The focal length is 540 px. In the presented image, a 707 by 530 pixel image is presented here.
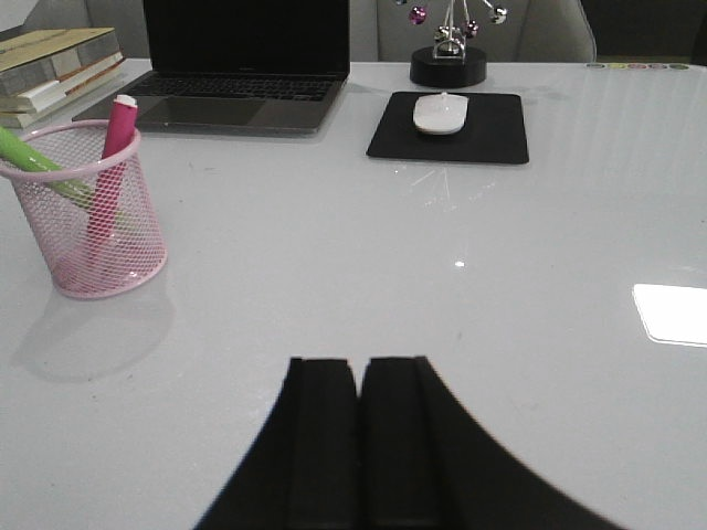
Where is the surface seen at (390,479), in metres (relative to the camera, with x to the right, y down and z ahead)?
(0.006, 0.034, 0.081)

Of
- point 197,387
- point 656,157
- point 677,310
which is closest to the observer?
point 197,387

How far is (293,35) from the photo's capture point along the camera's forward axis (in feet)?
2.524

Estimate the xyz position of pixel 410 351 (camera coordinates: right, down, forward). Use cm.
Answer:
(3.7, 6.1, 33.6)

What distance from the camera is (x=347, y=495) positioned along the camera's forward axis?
76mm

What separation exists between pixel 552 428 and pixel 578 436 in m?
0.012

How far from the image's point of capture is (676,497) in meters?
0.253

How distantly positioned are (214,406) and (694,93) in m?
0.709

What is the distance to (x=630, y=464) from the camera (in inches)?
10.57

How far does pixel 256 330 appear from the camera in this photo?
35.5 cm

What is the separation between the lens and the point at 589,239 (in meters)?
0.430

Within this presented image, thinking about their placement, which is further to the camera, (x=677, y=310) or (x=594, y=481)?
(x=677, y=310)

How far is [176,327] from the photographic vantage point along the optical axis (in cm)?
36.1

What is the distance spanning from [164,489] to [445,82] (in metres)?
0.626

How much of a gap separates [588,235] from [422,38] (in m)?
0.659

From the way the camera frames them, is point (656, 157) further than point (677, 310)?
Yes

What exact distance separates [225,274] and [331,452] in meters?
0.336

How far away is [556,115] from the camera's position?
648 millimetres

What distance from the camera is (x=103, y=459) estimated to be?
281 mm

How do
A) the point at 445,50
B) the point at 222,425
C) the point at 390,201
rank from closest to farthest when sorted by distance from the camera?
the point at 222,425 → the point at 390,201 → the point at 445,50

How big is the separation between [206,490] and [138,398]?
3.06 inches

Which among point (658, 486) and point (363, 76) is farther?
point (363, 76)

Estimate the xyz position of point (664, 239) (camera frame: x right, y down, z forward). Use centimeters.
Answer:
(24.5, -1.0, 42.7)
